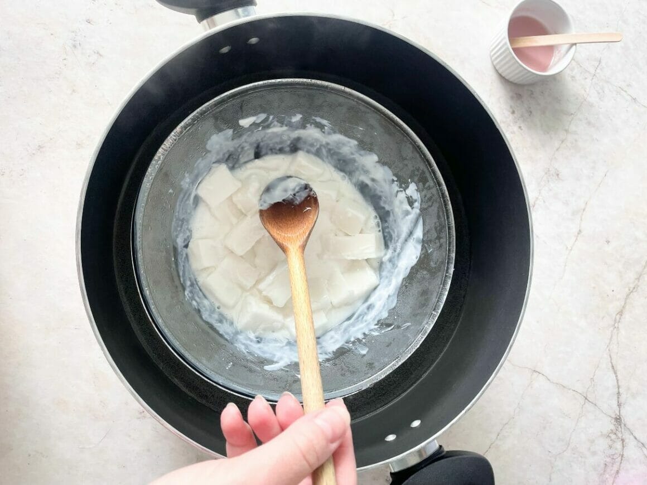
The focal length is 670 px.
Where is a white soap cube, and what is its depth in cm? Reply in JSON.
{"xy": [355, 246], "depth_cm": 43.8}
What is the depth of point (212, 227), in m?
0.423
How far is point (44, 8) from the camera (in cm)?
44.5
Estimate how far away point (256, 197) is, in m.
0.432
